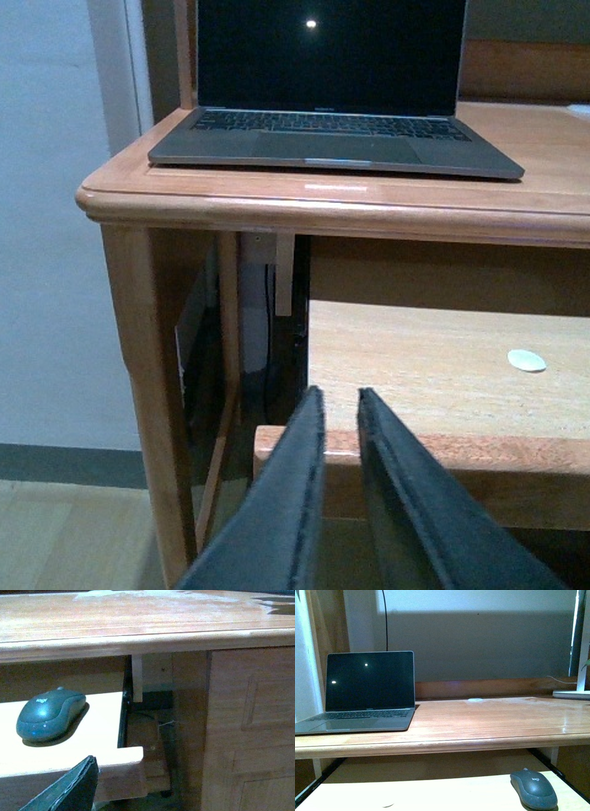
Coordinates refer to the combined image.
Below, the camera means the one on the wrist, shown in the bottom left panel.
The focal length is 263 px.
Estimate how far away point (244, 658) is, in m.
0.38
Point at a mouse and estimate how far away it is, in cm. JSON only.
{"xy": [51, 715], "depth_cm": 27.1}
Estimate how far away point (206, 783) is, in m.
0.53
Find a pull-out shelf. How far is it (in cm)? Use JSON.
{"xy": [28, 764], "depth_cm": 21.9}
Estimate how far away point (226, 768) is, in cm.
50.5
